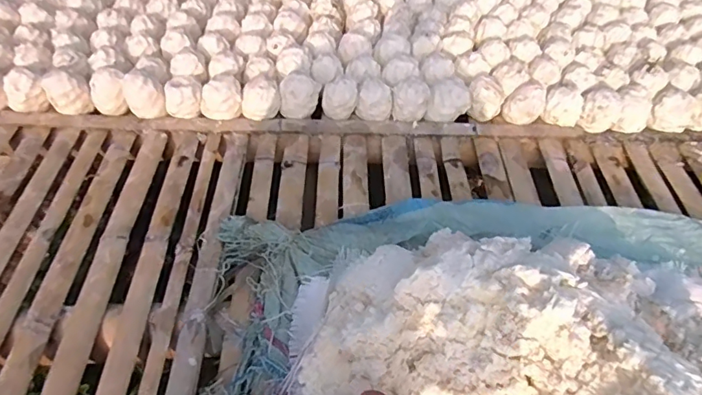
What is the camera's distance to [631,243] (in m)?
0.872

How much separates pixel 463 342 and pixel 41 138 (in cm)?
87.4

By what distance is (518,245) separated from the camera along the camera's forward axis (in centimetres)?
72.1

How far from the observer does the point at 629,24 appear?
4.108 feet

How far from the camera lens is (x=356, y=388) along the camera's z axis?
2.119 feet

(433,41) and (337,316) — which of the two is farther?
(433,41)

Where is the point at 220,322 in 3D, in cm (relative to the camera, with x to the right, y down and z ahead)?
(-19.7, 18.9, 74.8)

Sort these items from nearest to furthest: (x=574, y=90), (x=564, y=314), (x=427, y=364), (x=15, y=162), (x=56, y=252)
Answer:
(x=564, y=314), (x=427, y=364), (x=56, y=252), (x=15, y=162), (x=574, y=90)

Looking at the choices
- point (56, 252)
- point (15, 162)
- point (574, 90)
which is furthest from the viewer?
point (574, 90)

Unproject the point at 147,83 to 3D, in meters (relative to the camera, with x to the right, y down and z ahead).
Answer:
(-0.407, -0.227, 0.991)

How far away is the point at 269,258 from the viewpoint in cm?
79.3

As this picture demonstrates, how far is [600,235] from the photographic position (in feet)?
2.859

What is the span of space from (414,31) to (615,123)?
1.645 ft

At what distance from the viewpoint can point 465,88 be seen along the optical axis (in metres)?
1.065

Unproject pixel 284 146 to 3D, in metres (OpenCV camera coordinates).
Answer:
(-0.138, -0.106, 1.030)

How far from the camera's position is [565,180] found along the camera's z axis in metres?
0.985

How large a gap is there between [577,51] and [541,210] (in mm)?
499

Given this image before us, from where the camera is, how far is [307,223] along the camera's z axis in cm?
87.9

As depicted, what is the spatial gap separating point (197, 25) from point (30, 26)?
34.8 centimetres

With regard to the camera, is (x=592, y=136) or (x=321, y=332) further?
(x=592, y=136)

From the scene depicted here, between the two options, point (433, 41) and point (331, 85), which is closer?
point (331, 85)

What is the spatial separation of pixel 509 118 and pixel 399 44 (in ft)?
1.003

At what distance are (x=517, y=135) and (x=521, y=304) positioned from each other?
0.558 m
